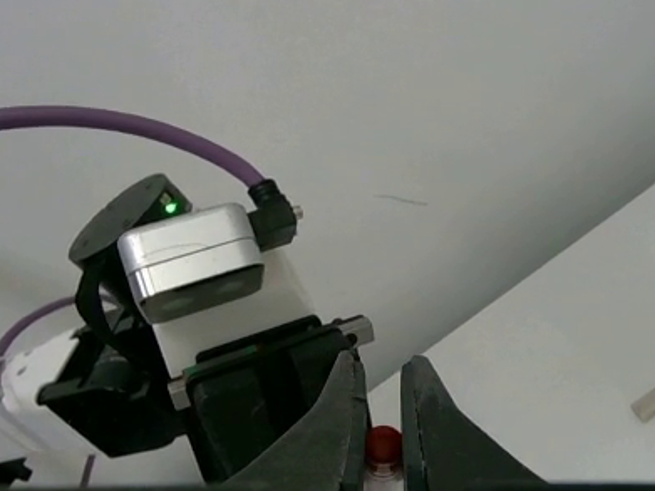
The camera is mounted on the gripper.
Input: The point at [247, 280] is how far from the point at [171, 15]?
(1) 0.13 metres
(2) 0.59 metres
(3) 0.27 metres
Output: 2
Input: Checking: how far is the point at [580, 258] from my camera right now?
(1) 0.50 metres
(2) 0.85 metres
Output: 2
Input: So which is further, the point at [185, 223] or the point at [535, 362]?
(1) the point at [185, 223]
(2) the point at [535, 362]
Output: 2
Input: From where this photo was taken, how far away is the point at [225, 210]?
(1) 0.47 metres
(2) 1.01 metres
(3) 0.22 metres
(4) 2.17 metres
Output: 3
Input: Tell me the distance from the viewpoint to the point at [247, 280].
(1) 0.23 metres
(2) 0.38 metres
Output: 1
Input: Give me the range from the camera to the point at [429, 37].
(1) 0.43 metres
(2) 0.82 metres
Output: 2
